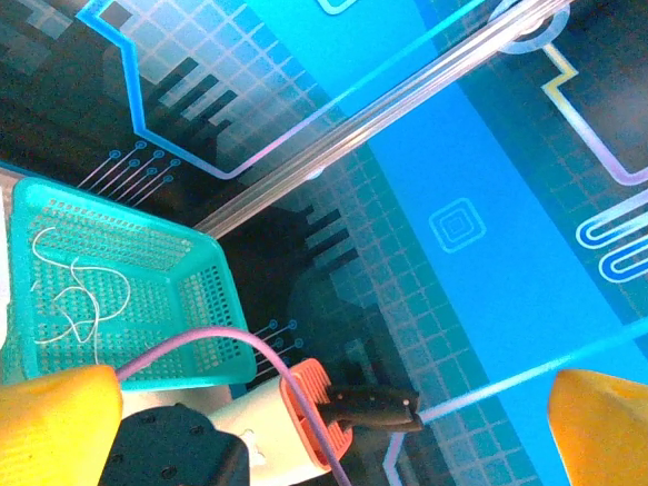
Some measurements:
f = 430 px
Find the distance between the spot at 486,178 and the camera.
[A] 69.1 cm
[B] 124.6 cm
[A]
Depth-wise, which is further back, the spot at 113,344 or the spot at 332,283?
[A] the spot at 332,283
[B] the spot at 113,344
[A]
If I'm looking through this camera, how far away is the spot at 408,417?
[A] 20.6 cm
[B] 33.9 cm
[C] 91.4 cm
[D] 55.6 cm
[D]
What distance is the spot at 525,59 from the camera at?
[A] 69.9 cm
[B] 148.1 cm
[A]
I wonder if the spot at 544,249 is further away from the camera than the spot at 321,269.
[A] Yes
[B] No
[B]
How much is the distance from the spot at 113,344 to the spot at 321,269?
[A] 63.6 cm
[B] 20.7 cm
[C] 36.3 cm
[C]
